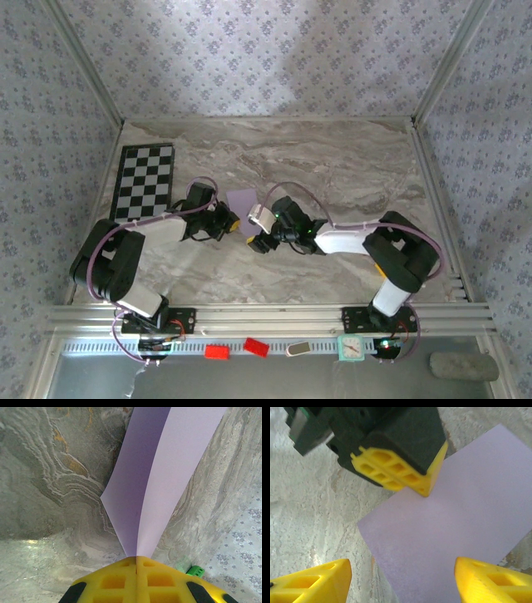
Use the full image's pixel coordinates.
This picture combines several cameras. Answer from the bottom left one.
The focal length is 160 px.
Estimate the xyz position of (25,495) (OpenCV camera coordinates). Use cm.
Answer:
(-4.4, -0.4, 6.5)

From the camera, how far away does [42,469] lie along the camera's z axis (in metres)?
0.064

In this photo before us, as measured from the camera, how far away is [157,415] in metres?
0.071

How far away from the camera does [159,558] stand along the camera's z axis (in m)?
0.214

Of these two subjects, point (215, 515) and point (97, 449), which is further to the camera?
point (215, 515)

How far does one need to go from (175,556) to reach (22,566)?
0.229 metres

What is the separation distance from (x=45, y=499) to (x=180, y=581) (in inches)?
2.62

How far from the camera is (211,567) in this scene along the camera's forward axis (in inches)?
25.70

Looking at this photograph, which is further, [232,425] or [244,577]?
[244,577]

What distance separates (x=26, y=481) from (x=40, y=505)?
1.3 centimetres

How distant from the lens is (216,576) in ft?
2.082

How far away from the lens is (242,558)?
614 millimetres

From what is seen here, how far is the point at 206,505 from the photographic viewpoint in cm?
23.8

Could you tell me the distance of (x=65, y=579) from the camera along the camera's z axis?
0.106m

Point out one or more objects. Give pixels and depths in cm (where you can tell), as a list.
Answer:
- sheet (164, 480)
- green block (195, 571): 40.2 cm

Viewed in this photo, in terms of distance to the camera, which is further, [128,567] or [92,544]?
[92,544]

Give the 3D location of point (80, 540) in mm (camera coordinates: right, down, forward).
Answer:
(-32, 22, 99)
